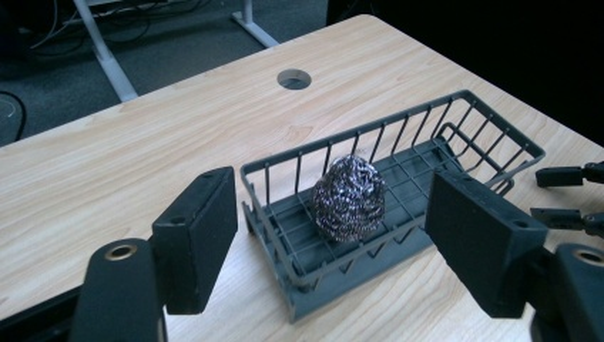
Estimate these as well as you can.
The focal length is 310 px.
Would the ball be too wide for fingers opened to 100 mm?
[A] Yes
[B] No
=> B
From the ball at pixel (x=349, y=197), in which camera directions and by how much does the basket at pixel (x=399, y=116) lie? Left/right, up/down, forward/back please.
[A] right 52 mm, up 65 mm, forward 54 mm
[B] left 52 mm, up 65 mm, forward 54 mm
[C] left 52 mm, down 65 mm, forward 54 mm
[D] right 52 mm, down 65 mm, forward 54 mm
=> A
